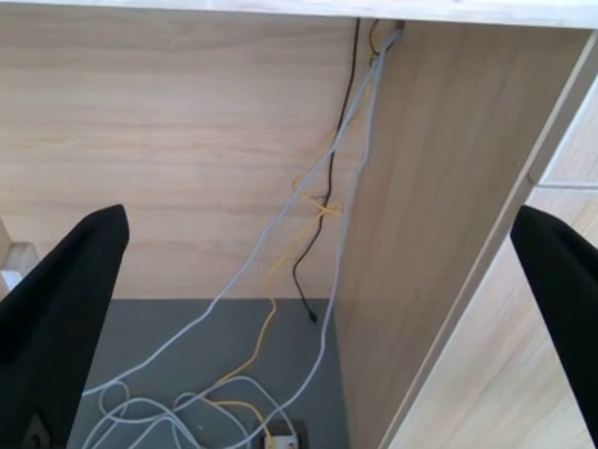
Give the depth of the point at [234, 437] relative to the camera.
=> That's 0.968 meters.
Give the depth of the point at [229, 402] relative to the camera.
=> That's 1.012 meters.
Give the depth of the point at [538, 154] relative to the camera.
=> That's 0.391 meters.
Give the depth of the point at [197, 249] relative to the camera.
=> That's 1.062 meters.
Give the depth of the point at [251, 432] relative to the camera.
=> That's 0.974 meters.
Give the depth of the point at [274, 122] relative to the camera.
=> That's 0.860 meters.
